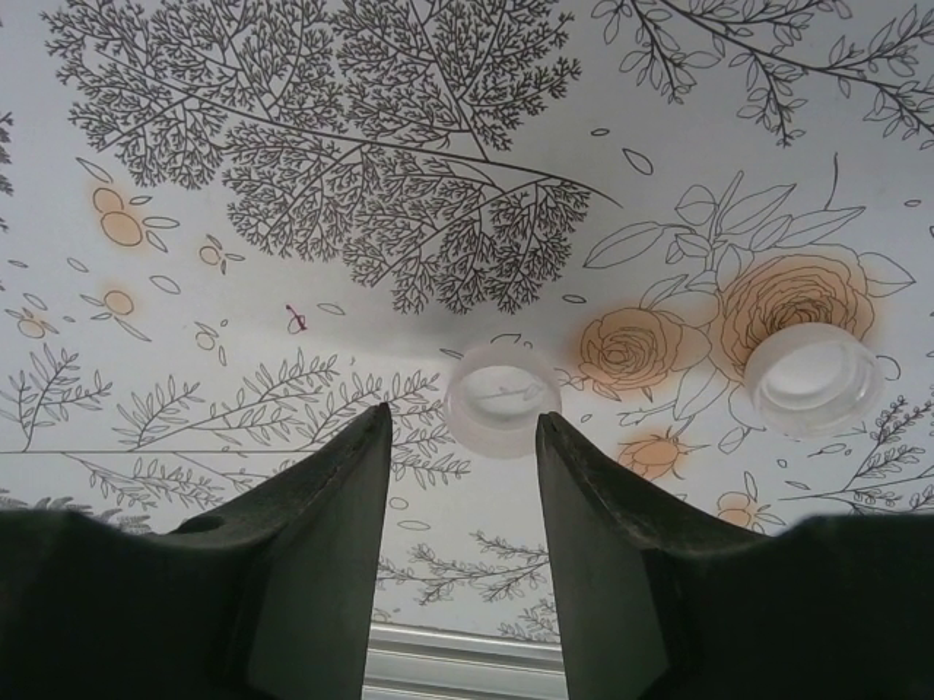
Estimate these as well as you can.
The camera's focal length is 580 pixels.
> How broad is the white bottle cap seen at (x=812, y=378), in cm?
approx. 3.1 cm
